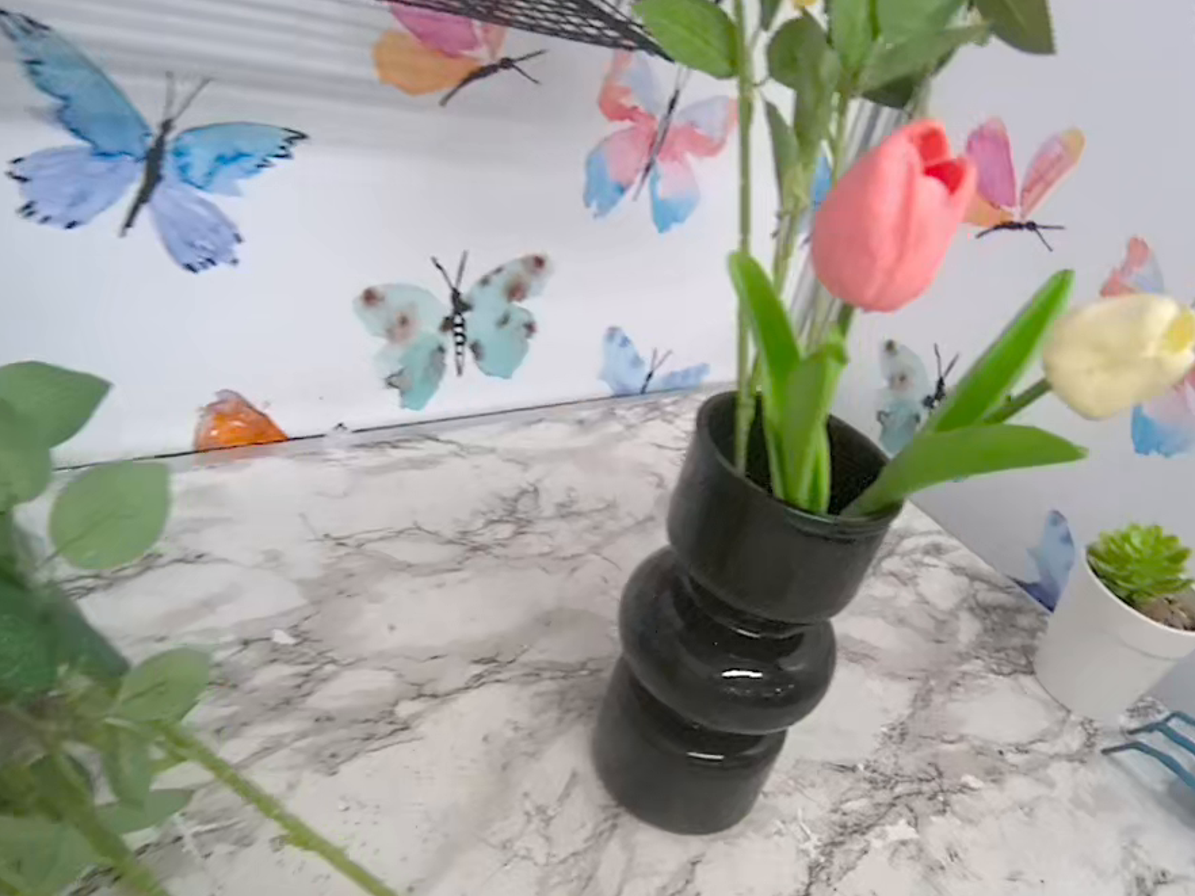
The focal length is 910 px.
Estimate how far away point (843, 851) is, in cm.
46.7
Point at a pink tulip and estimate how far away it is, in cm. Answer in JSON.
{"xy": [889, 216], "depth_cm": 21.8}
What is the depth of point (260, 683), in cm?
43.3
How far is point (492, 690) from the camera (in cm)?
47.4
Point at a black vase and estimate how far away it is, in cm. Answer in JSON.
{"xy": [735, 594], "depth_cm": 36.3}
